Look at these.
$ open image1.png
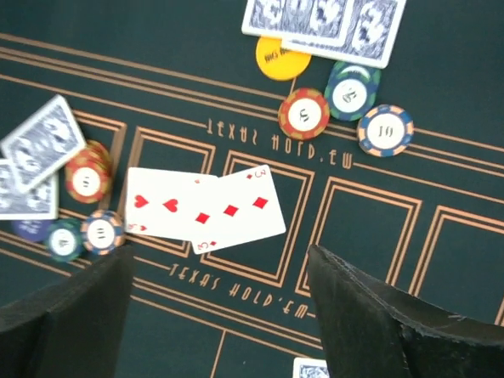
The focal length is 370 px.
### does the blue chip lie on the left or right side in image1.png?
left

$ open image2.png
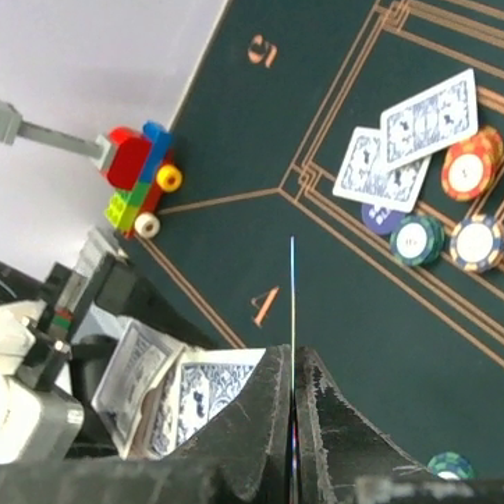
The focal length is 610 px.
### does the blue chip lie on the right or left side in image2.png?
right

